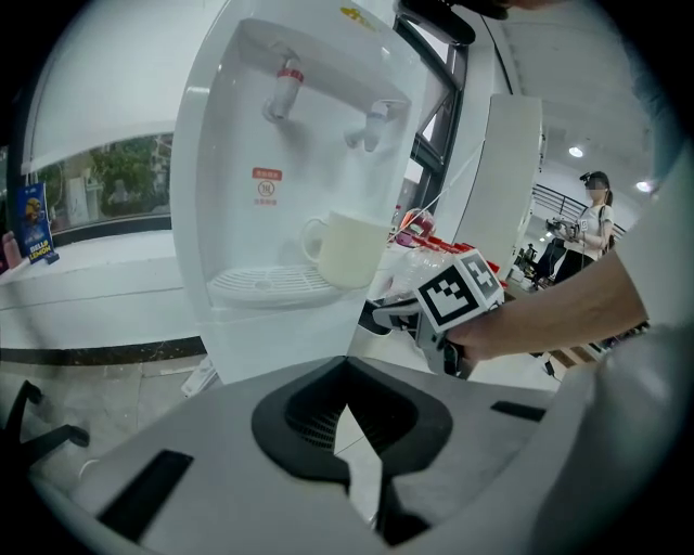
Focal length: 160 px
1. How far does the drip tray at (265, 284) sit from the cream cup at (349, 248)? In mm, please. Number only.
111
2. Looking at the picture, what's the actual width of the cream cup at (349, 248)? In mm, please. Number only.
107
3. camera to the drip tray at (265, 284) distance pls
In mm, please. Number only.
187
4. What depth would a depth sensor at the camera report for the cream cup at (349, 248)? In mm, please. Number only.
188
